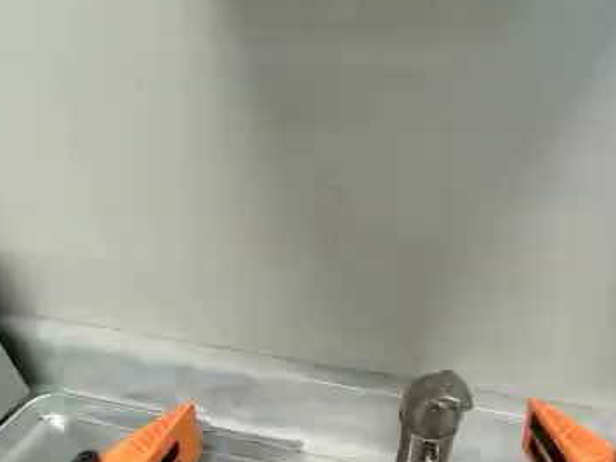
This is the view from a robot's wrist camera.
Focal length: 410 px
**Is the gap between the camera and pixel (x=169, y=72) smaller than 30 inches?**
Yes

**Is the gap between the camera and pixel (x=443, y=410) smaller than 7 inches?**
No

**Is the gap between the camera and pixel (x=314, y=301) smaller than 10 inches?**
No

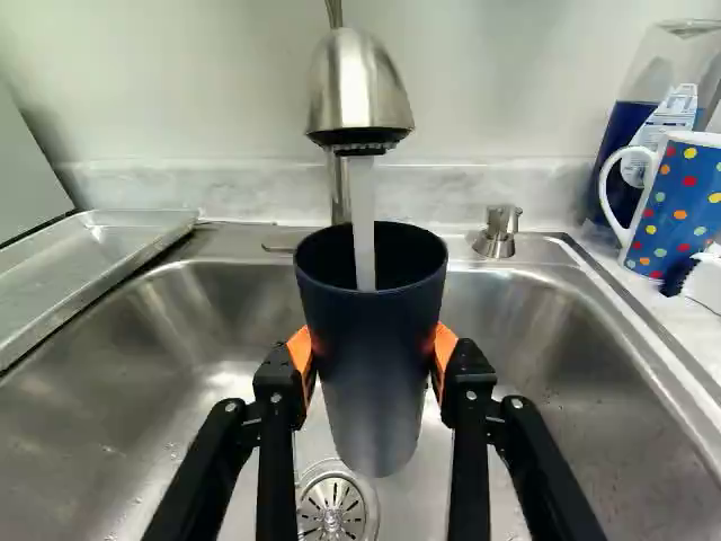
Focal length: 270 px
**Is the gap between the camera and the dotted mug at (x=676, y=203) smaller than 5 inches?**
No

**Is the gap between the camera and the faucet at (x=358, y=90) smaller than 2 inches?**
No

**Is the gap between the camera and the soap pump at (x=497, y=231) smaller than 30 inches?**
Yes

